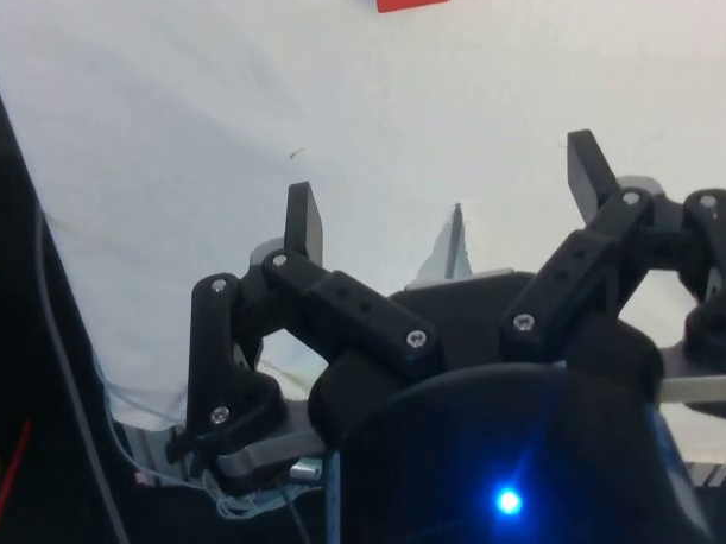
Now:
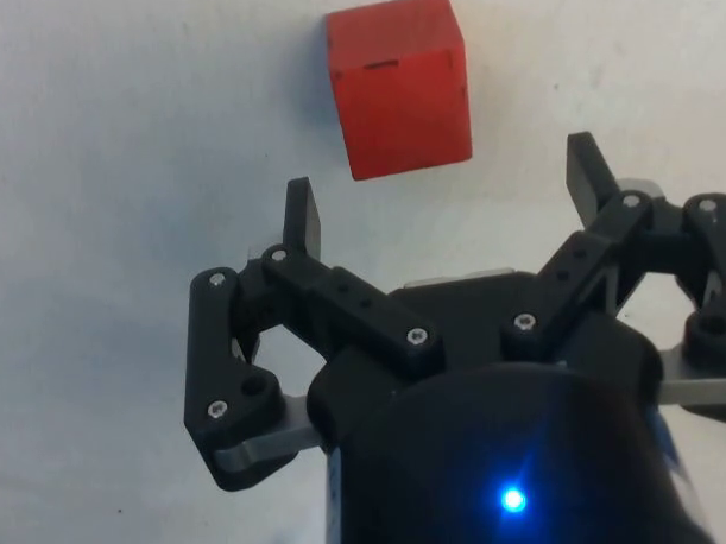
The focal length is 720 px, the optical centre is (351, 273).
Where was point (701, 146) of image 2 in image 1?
[604, 12]
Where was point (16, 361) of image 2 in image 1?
[140, 161]
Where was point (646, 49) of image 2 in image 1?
out of view
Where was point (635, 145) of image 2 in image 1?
[560, 9]
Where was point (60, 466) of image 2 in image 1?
[157, 254]
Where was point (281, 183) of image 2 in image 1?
[329, 28]
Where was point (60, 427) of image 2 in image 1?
[162, 219]
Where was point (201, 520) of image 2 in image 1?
hidden
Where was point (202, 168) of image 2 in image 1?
[279, 14]
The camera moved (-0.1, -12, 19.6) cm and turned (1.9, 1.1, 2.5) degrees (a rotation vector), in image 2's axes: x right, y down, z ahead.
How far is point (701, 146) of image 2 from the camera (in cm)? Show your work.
Match in image 1: (604, 12)
Lens distortion: small
Without the rotation = (604, 12) rotated by (-1.9, -1.1, -2.5) degrees = (575, 30)
Parallax in x = 575 - 701 = -126 px
Pixels from centre = 575 - 351 = 224 px
Depth = (focal length · move right - pixels from centre · move ahead) / parallax = (720 · (-0.1) - 224 · 19.6) / (-126) = (-72 - 4390.4) / (-126) = -4462.4 / (-126) = 35.4 cm
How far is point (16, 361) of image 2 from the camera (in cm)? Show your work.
Match in image 1: (140, 161)
Lens distortion: small
Without the rotation = (140, 161) rotated by (-1.9, -1.1, -2.5) degrees = (122, 194)
Parallax in y = 194 - 361 = -167 px
Pixels from centre = 194 - 273 = -79 px
Depth = (focal length · move down - pixels from centre · move ahead) / parallax = (720 · (-12) - (-79) · 19.6) / (-167) = (-8640 - (-1548.4)) / (-167) = -7091.6 / (-167) = 42.5 cm
